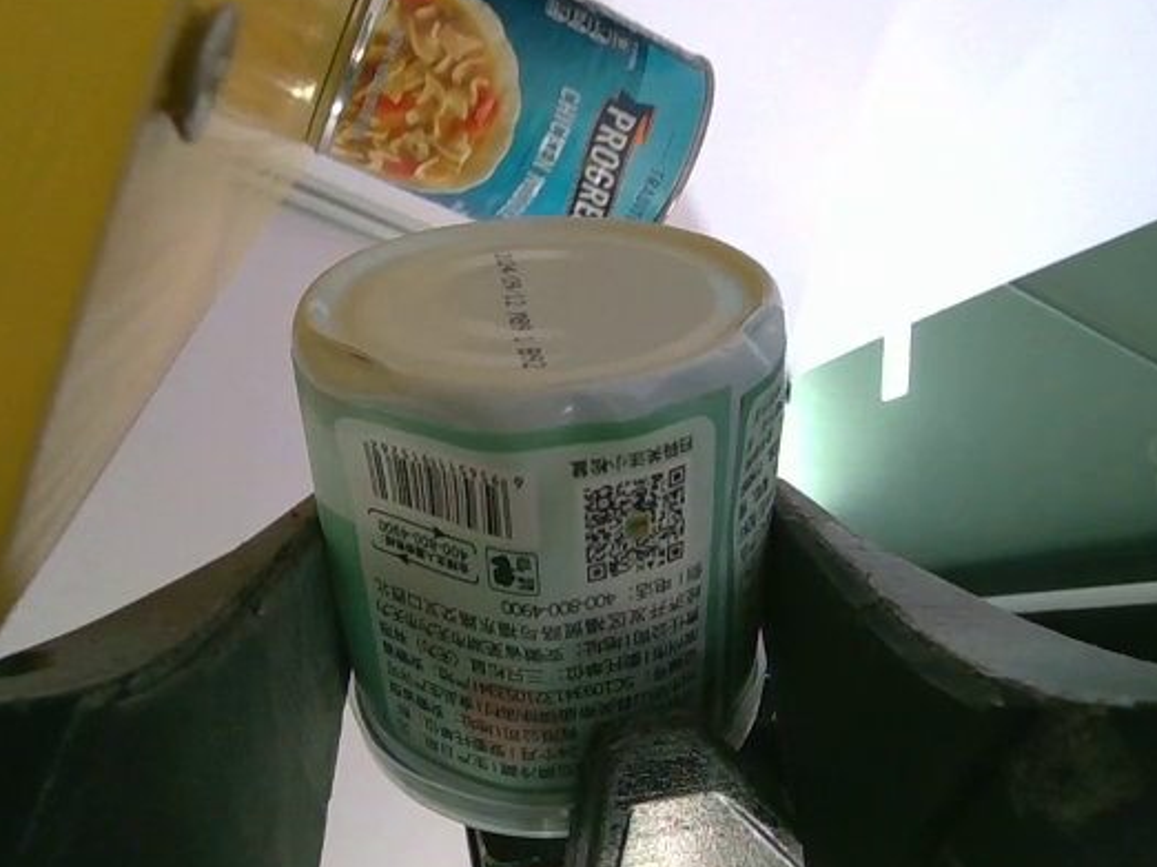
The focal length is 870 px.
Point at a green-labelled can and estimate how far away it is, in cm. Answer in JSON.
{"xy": [533, 417], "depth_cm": 8.8}
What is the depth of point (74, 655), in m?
0.077
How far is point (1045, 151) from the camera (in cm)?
62.6
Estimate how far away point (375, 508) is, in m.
0.099
